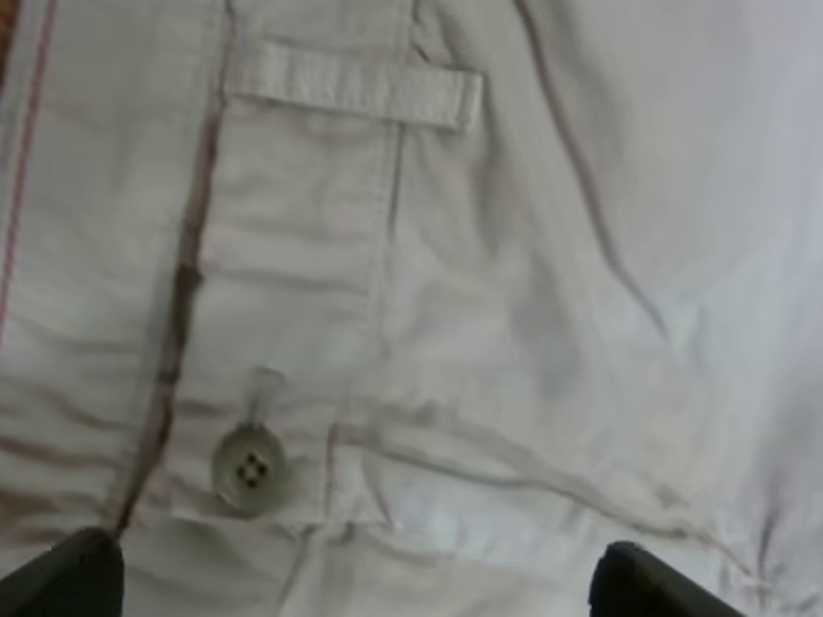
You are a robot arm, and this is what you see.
Input: Would a person carrying the button at pixel (245, 465) over to the waistband at pixel (103, 256) have to move it toward the right or the left side of the photo?
Output: left
Input: In the image, does the button at pixel (245, 465) appear up or down from the waistband at pixel (103, 256)?
Output: down
Input: Along the gripper's pointing axis, does a displacement of 3 cm leave the fingertips short of the plane level with the waistband at pixel (103, 256)? (Y/N)
Output: Y
